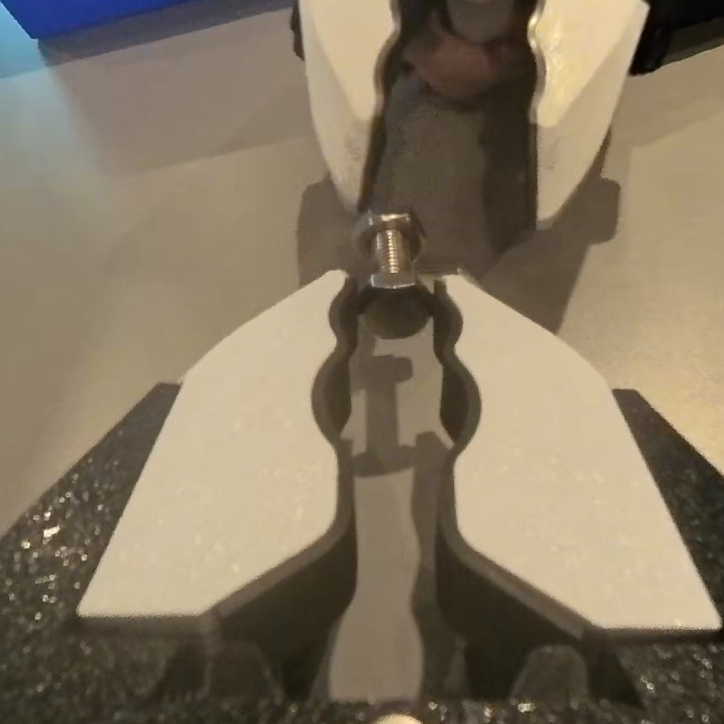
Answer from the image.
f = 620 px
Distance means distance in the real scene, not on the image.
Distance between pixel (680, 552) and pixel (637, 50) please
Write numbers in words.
twenty-four centimetres
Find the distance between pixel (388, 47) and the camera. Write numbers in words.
fourteen centimetres
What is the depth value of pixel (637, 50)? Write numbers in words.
twenty-four centimetres
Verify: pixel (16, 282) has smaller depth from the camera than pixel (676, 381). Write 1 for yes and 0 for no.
0
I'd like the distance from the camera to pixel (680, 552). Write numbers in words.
seven centimetres
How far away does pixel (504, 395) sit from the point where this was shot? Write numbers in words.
nine centimetres
